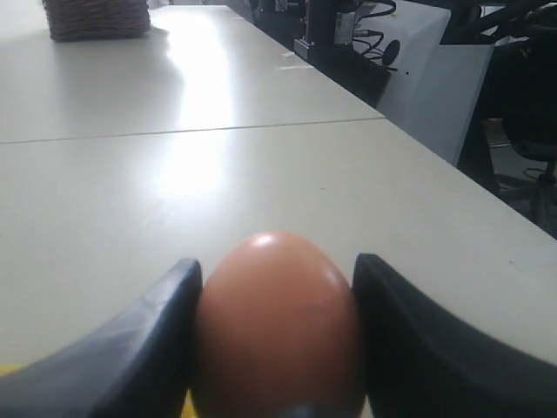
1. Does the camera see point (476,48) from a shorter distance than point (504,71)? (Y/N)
Y.
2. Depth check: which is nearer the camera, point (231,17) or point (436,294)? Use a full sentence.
Of point (231,17) and point (436,294), the camera is closer to point (436,294).
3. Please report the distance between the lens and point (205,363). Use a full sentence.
From the lens, point (205,363) is about 6.5 centimetres away.
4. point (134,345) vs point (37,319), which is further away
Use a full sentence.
When point (134,345) and point (37,319) are compared by camera distance, the farther is point (37,319).
